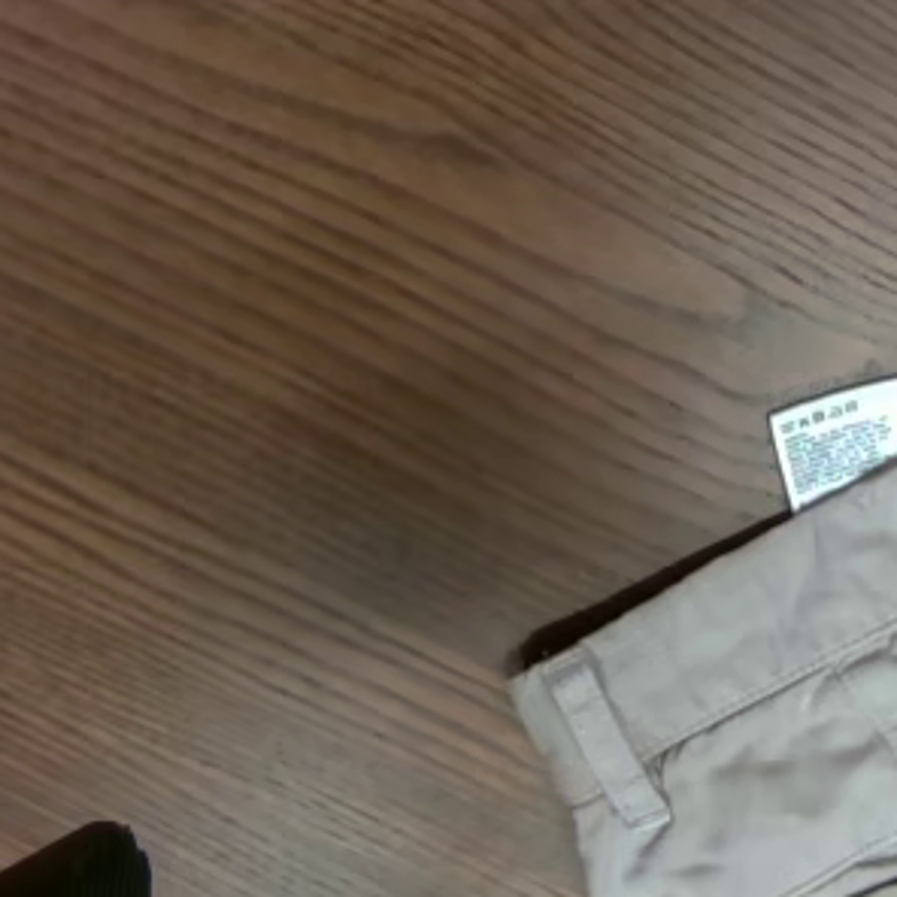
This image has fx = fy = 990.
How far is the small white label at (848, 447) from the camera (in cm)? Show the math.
True span ≈ 2.3 cm
Edges: (833, 396), (858, 477)
Span in the image = √((858 - 833)² + (477 - 396)²) = 85 px
Distance = focal length · true span / span in the image = 990 · 2.3 / 85 = 26.8 cm
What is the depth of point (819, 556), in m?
0.266
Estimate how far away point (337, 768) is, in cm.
28.4
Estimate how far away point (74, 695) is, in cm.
28.1
